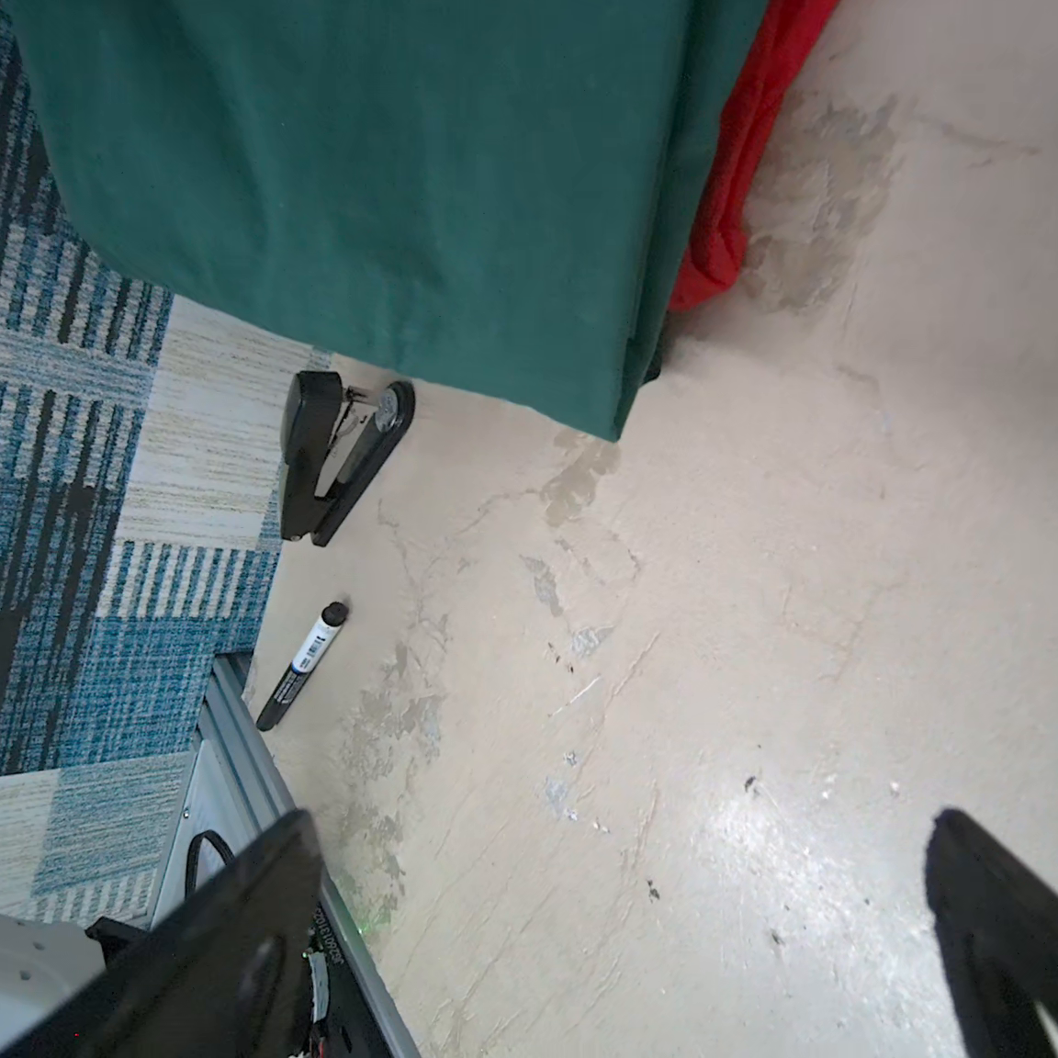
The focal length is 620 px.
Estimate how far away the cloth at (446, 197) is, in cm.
24.7
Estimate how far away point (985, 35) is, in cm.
20.9
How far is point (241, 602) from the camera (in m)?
0.62
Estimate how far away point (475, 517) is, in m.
0.36
